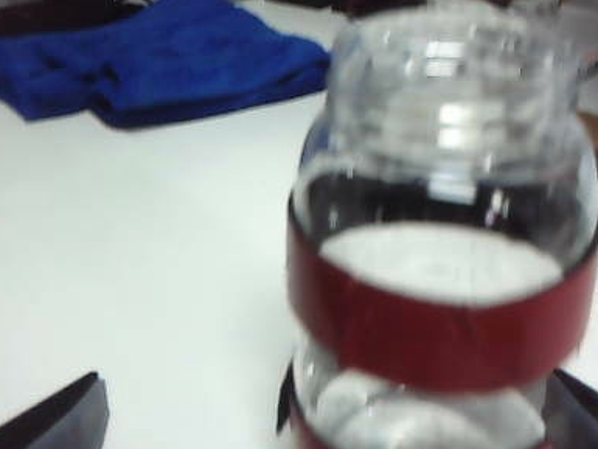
depth of the bottle located at [443, 328]: 12.7 centimetres.
depth at the spot at [184, 191]: 35.6 centimetres.
range to the spot at [45, 243]: 32.2 centimetres.
